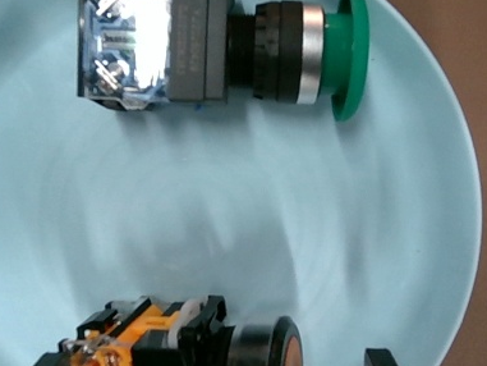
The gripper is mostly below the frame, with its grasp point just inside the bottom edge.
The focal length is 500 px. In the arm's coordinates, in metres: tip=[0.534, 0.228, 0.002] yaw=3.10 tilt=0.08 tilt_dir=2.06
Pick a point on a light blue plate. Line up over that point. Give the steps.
Light blue plate: pixel (31, 205)
Spot straight below the gripper: (221, 360)
Gap right in the image ≈ -0.061 m
Gap up in the image ≈ 0.052 m
Image right, in the arm's axes = (cos(yaw), sin(yaw)) = (cos(3.10), sin(3.10)) = (-0.999, 0.042)
Image up, in the arm's axes = (-sin(yaw), cos(yaw)) = (-0.042, -0.999)
Move = gap right * image right + gap up * image up = -0.061 * (-0.999, 0.042) + 0.052 * (-0.042, -0.999) = (0.059, -0.055) m
Goal = tip + move = (0.534, 0.228) + (0.059, -0.055) = (0.593, 0.173) m
Distance to move = sqrt(0.059^2 + (-0.055)^2) = 0.081 m
Lined up before the move (within 0.02 m)? 0.081 >= 0.02, so no
